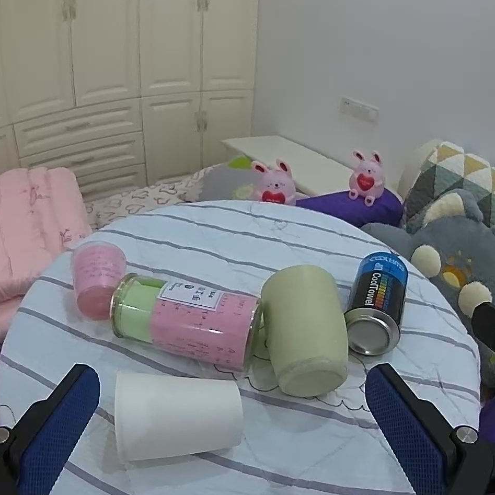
From the camera's perspective, is 'to the right of the white cup seen at column 165, row 417' a wrong description of where the green cup seen at column 302, row 308 is?

no

If a photographer sorted just the pink cup seen at column 99, row 266 and the white cup seen at column 165, row 417 into near and far layers, would the pink cup seen at column 99, row 266 go in the background or the foreground?

the background

Which of the pink cup seen at column 99, row 266 or the white cup seen at column 165, row 417 would a ball rolled straight from the camera at constant speed take longer to hit, if aimed at each in turn?

the pink cup

If the left and right halves of the photo were swapped, would the pink cup seen at column 99, row 266 end up in the right half?

yes

Would a person facing the camera see the pink cup seen at column 99, row 266 to the right of the green cup seen at column 302, row 308?

yes

Suppose the image is mirrored so that its left and right trade places. Is the white cup seen at column 165, row 417 then on the left or right side?

right

